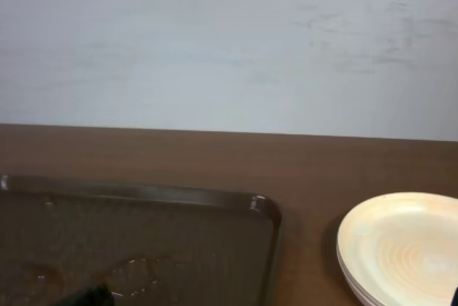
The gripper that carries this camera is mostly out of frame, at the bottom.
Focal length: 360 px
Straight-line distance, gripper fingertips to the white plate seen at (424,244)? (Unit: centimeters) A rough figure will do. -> 31 centimeters away.
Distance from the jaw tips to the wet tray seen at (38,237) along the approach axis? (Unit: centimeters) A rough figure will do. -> Close to 24 centimeters.
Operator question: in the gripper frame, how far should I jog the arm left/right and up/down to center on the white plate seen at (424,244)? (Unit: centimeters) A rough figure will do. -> Go 15 centimeters to the right and 15 centimeters down.
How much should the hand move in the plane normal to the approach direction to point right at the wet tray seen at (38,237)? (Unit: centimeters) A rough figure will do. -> The alignment correction needed for the wet tray seen at (38,237) in the tool frame is 26 centimeters to the left and 15 centimeters down.
